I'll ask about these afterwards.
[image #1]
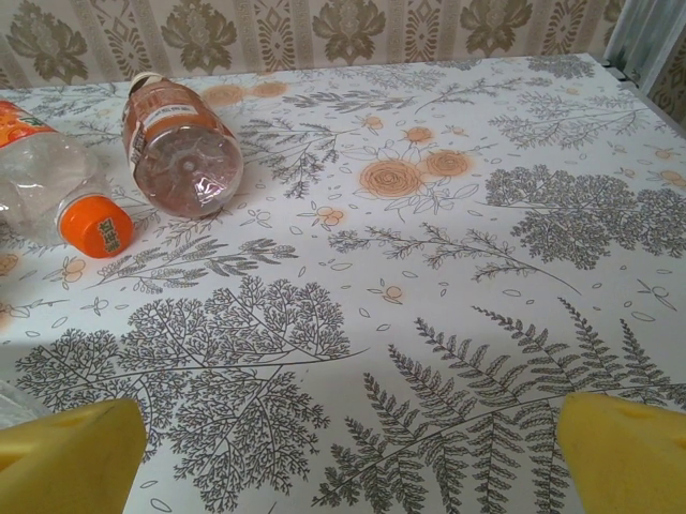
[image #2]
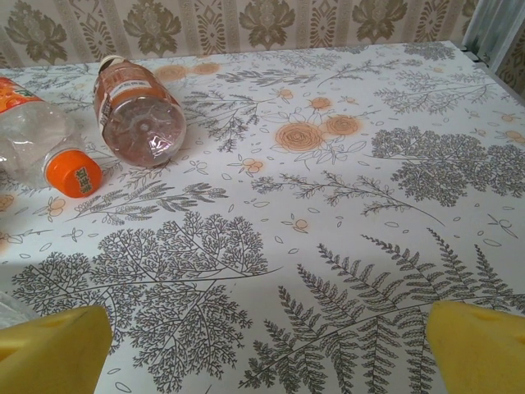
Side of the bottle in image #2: left.
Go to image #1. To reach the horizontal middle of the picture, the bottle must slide right.
